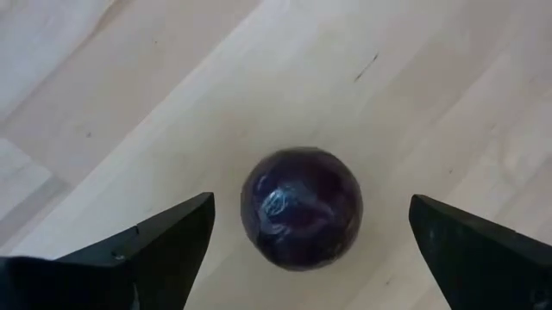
**Find the true width of the dark purple round fruit. Measure in centimeters.**
~6.4 cm

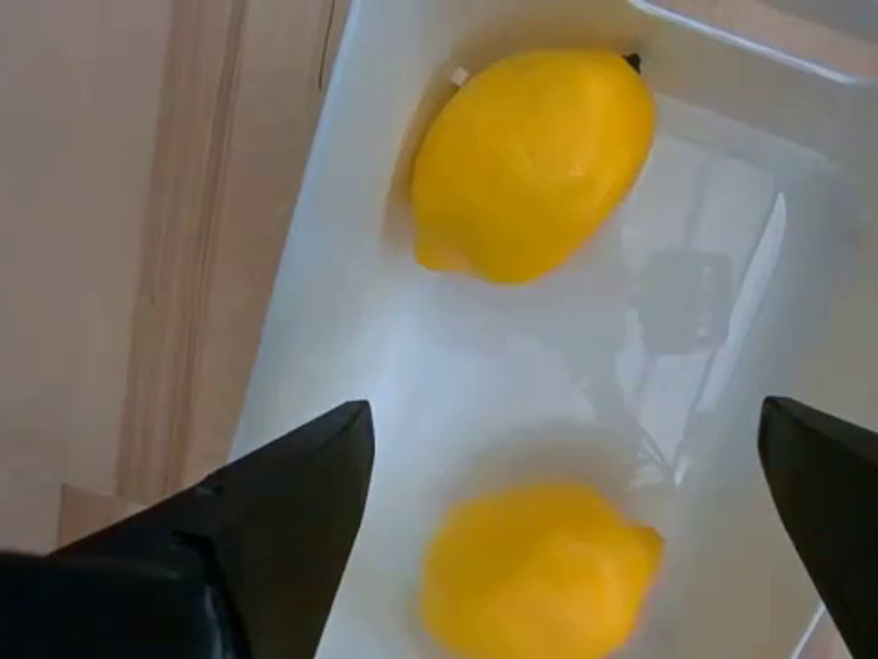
**Find the true width of the yellow lemon seen at [536, 143]. Measure in centimeters.**
~4.5 cm

